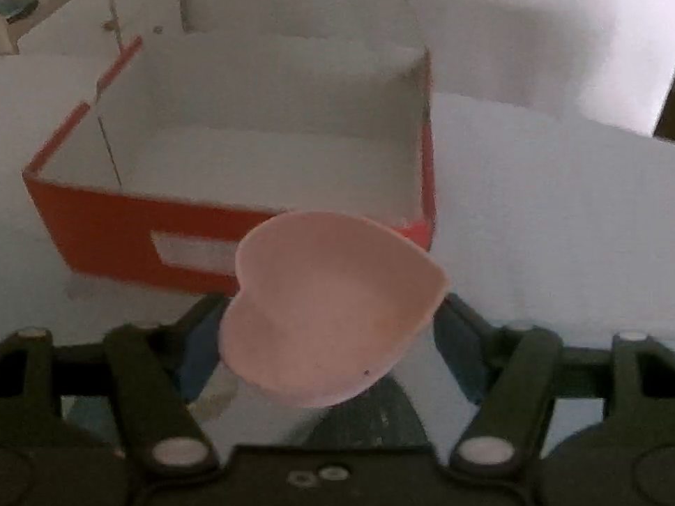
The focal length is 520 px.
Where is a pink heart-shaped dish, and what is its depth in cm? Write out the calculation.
Location: (333, 304)
Opposite edges: (235, 260), (405, 352)
Size in the image = √((405 − 235)² + (352 − 260)²) = 193 px
Actual size ≈ 5.5 cm
Depth = focal length × actual size ÷ size in the image = 520 × 5.5 ÷ 193 = 14.8 cm
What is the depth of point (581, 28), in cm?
107.7
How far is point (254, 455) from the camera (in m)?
0.061
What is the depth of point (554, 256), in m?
0.389
